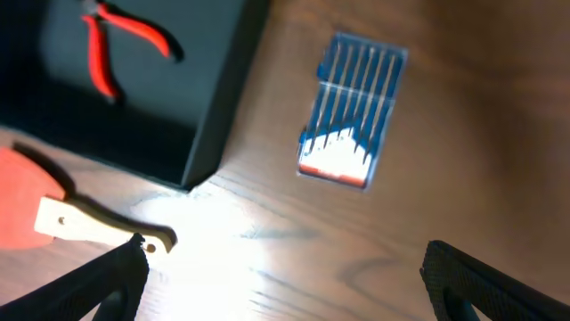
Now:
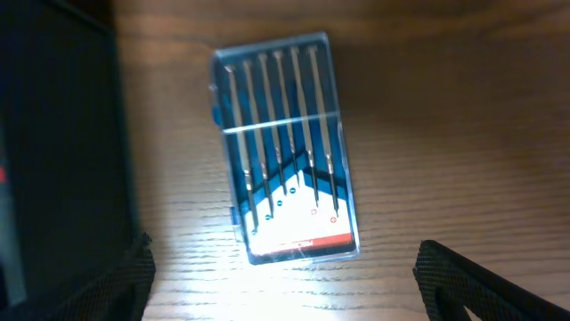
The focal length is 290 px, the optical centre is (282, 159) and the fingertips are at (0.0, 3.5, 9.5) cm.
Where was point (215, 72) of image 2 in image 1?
[331, 45]
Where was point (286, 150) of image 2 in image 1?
[351, 110]
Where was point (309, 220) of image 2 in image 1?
[343, 161]
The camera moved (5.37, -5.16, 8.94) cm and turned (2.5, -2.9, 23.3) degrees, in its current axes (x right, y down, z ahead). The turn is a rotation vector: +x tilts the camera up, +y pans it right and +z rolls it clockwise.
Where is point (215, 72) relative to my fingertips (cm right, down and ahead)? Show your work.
In image 1: (331, 45)
Lens distortion: small
With the camera's turn undone = (331, 45) rotated by (-2.5, 2.9, -23.3) degrees = (299, 46)
Disparity in x = 299 - 215 = 84 px
Pixels from centre = 299 - 282 = 17 px
Depth = (focal length * move right - pixels from centre * move ahead) / disparity = (290 * 5.37 - 17 * 8.94) / 84 = (1557.3 - 151.98) / 84 = 1405.32 / 84 = 16.7 cm
Right of the camera = (x - centre x) * depth / focal length = (215 - 282) * 16.7 / 290 = -3.9 cm
Down from the camera = (y - centre y) * depth / focal length = (72 - 159) * 16.7 / 290 = -5.0 cm
From the fingertips = (right, down, depth) - fingertips = (-3.9, -5.0, 16.7) - (0.0, 3.5, 9.5) = (-3.9, -8.5, 7.2) cm
If I closed now, would that point be between the fingertips? no
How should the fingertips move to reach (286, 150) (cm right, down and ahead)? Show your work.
In image 1: (351, 110)
Lens distortion: small
With the camera's turn undone = (351, 110) rotated by (-2.5, 2.9, -23.3) degrees = (343, 96)
Disparity in x = 343 - 286 = 57 px
Pixels from centre = 343 - 282 = 61 px
Depth = (focal length * move right - pixels from centre * move ahead) / disparity = (290 * 5.37 - 61 * 8.94) / 57 = (1557.3 - 545.34) / 57 = 1011.96 / 57 = 17.8 cm
Right of the camera = (x - centre x) * depth / focal length = (286 - 282) * 17.8 / 290 = 0.2 cm
Down from the camera = (y - centre y) * depth / focal length = (150 - 159) * 17.8 / 290 = -0.6 cm
From the fingertips = (right, down, depth) - fingertips = (0.2, -0.6, 17.8) - (0.0, 3.5, 9.5) = (0.2, -4.1, 8.3) cm
If I closed now, would that point be between the fingertips? no
